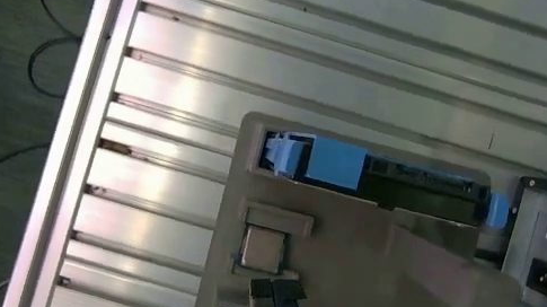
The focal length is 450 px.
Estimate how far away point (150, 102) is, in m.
0.378
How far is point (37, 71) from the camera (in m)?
1.208
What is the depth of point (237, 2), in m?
0.382
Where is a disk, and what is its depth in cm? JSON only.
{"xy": [337, 161], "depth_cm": 21.9}
